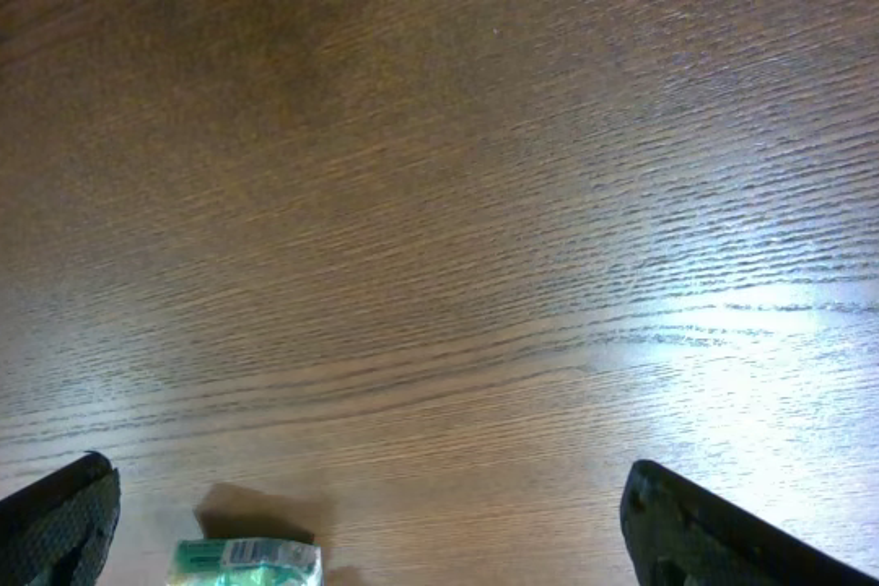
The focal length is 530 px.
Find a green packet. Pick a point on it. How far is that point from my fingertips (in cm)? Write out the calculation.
Where the fingertips would meet: pixel (366, 485), depth ≈ 9.5 cm
Green packet: pixel (215, 562), depth ≈ 25.5 cm
Forward = object depth - fingertip depth = 25.5 - 9.5 = 16.0 cm
Right of the fingertips ≈ -7.4 cm
Down from the fingertips ≈ 9.7 cm
Straight-line distance = sqrt(forward^2 + right^2 + down^2) = sqrt(16.0^2 + (-7.4)^2 + 9.7^2) = 20.1 cm
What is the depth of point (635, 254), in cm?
17.6
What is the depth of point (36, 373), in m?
0.239
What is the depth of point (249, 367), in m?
0.220
